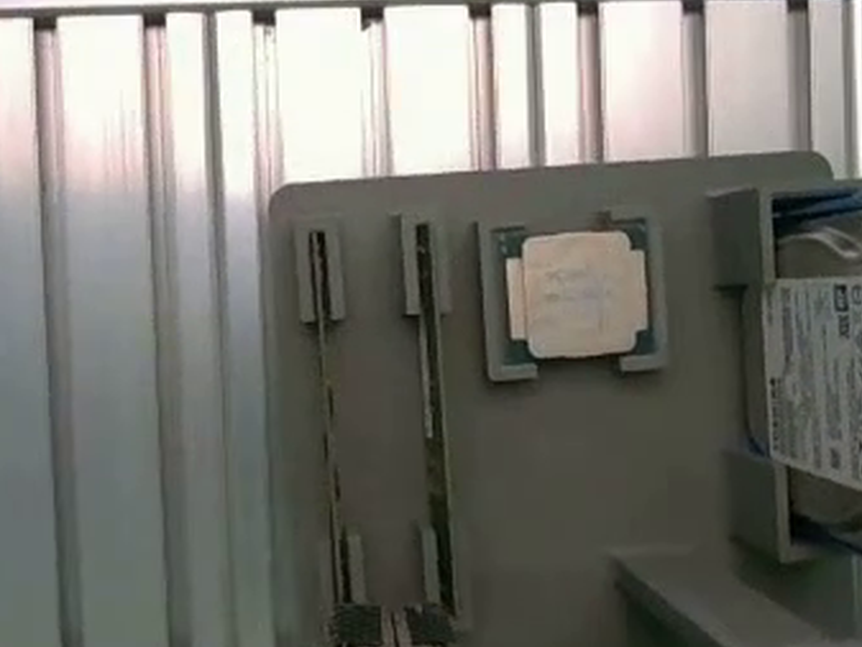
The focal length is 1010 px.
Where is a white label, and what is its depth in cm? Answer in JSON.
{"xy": [819, 320], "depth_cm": 30.5}
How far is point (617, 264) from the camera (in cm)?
35.2
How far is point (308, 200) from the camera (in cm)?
36.2
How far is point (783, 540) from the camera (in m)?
0.332
